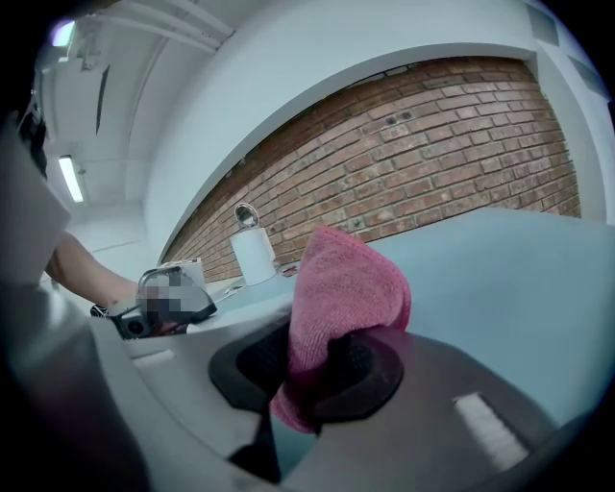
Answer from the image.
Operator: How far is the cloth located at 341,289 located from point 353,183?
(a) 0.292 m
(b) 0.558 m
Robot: b
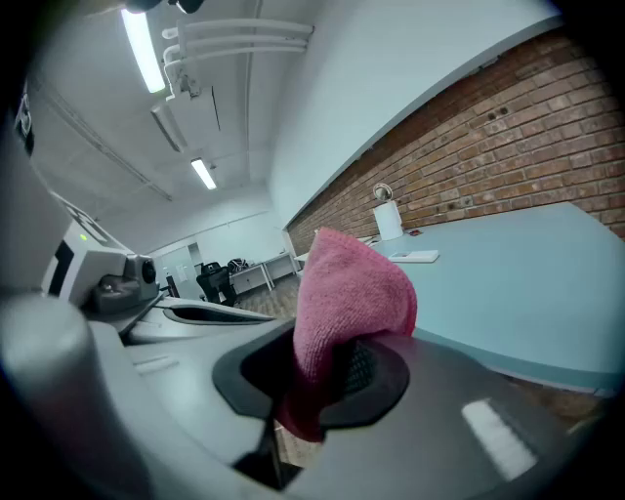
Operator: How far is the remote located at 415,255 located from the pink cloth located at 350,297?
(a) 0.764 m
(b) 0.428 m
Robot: b
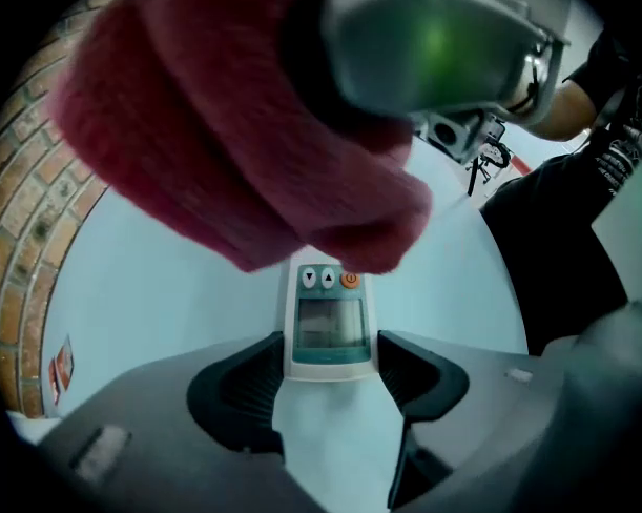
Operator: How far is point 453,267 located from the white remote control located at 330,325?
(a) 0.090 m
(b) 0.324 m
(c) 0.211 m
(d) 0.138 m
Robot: d
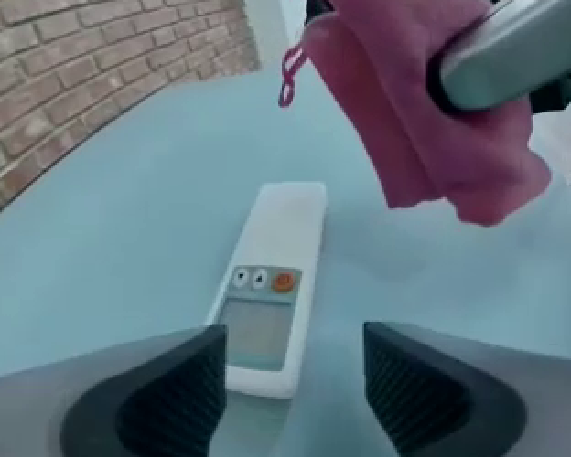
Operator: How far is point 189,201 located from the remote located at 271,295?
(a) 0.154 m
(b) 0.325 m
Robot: a
